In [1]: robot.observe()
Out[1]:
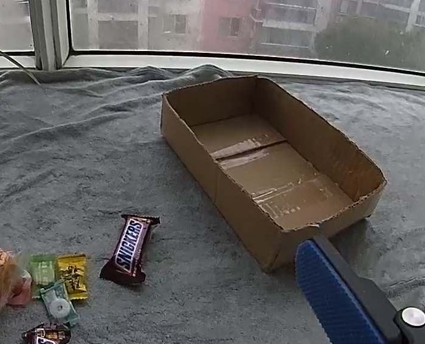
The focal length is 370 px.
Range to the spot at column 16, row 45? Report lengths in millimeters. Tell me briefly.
About 588 millimetres.
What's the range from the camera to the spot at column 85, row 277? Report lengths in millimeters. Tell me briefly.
Depth: 310 millimetres.
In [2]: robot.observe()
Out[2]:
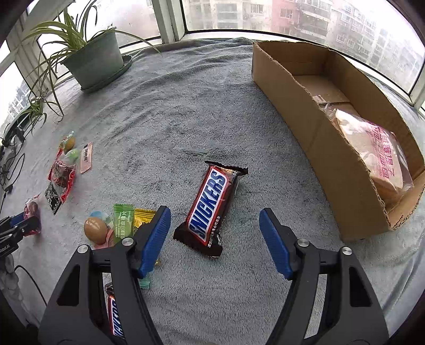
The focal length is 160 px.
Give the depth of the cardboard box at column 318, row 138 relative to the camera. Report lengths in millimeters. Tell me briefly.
Depth: 115 millimetres.
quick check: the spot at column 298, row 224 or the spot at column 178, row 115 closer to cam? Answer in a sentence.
The spot at column 298, row 224 sits closer.
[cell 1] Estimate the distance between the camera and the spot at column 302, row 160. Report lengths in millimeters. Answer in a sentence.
It's roughly 481 millimetres from the lens.
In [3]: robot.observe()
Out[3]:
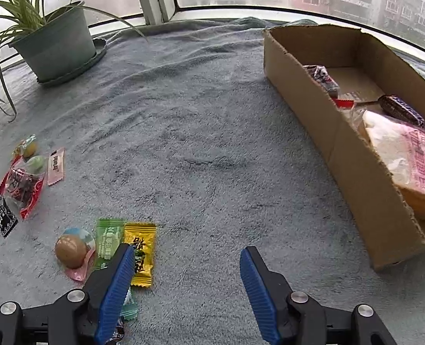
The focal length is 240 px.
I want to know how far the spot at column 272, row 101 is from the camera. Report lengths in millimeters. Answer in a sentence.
It's about 243 millimetres away.
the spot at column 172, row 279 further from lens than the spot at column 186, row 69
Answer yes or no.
No.
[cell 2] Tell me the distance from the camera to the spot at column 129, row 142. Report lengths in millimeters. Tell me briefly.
Close to 178 millimetres.
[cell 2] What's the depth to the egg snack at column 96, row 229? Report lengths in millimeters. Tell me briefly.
Maybe 117 millimetres.
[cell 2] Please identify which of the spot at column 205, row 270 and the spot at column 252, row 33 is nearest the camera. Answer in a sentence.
It looks like the spot at column 205, row 270 is nearer.
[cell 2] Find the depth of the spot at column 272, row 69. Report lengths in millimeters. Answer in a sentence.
I'd say 144 millimetres.
